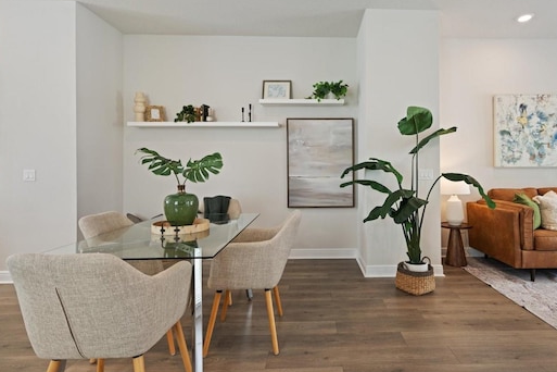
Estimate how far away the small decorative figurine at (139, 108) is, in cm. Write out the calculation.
Opposite edges: (140, 92), (139, 121)
True span: about 37.8 cm
Apparent span = sqrt((140 - 139)^2 + (121 - 92)^2) = 29 px
Focal length: about 320 px
Depth = focal length * true span / apparent span = 320 * 37.8 / 29 = 417.1 cm
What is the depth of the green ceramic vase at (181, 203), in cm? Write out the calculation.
Opposite edges: (181, 184), (181, 226)
True span: about 27.5 cm
Apparent span = 226 - 184 = 42 px
Depth = focal length * true span / apparent span = 320 * 27.5 / 42 = 209.5 cm
